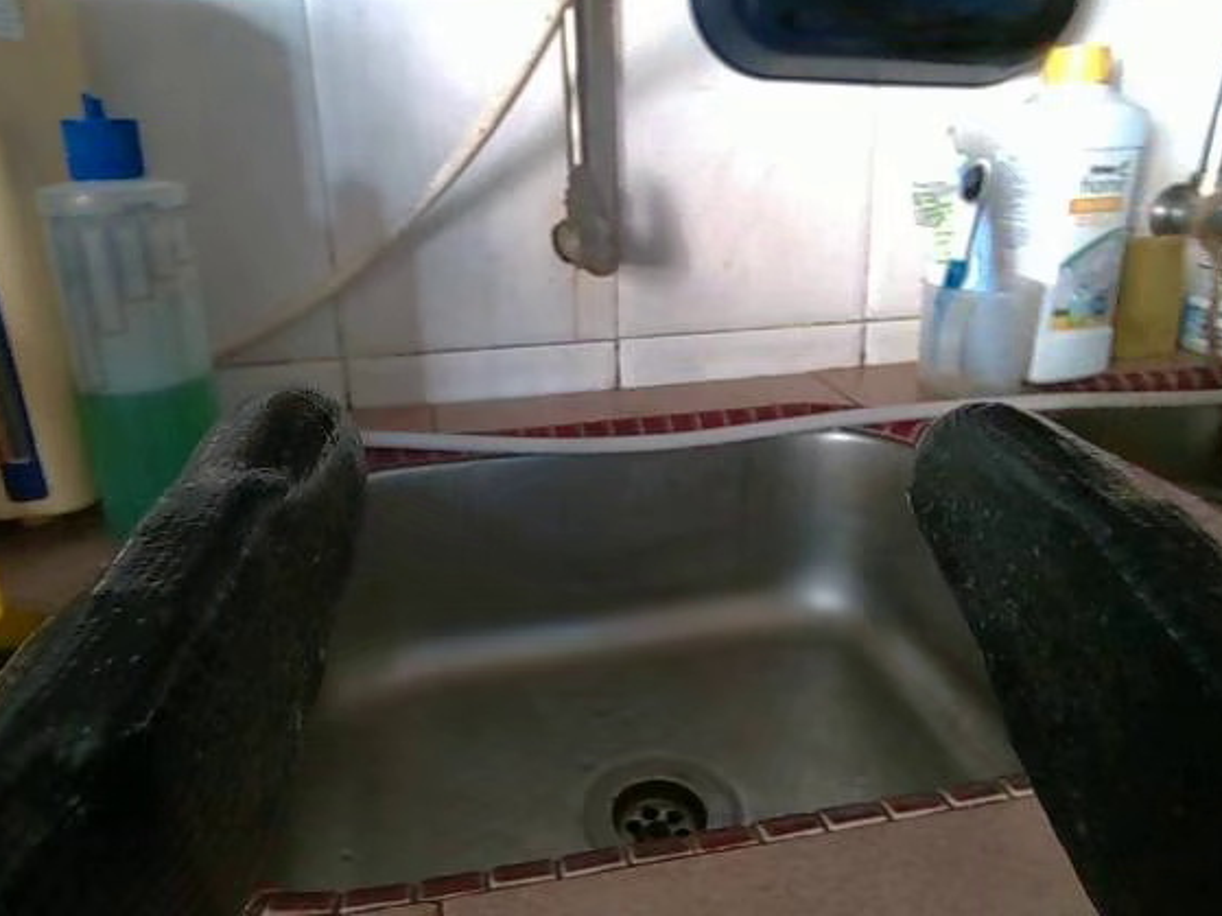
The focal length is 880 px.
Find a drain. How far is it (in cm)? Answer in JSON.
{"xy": [659, 807], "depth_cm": 46.9}
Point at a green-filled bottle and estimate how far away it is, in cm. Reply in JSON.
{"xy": [119, 243], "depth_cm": 36.4}
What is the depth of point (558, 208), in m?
0.58
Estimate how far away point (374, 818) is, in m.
0.45
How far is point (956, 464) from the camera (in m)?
0.09
